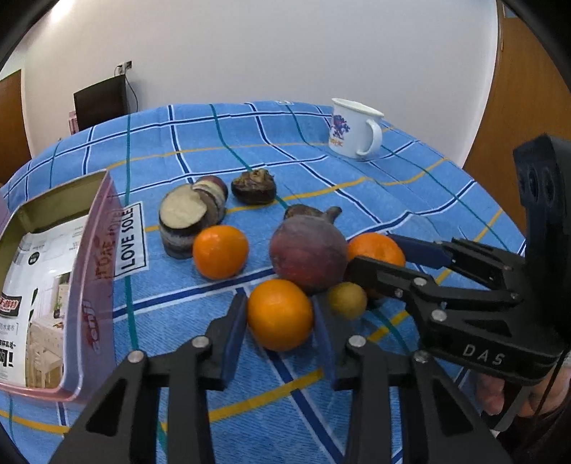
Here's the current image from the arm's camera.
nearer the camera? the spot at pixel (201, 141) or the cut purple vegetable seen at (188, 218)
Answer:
cut purple vegetable seen at (188, 218)
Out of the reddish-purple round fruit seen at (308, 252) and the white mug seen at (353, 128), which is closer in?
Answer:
reddish-purple round fruit
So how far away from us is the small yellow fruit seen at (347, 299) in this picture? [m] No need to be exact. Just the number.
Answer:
0.12
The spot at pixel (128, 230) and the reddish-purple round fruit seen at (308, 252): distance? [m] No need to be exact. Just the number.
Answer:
0.17
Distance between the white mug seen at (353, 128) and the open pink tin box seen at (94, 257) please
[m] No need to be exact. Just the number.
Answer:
0.39
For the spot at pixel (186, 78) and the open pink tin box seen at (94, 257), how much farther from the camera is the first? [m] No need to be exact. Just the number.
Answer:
0.98
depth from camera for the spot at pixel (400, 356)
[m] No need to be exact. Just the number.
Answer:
0.07
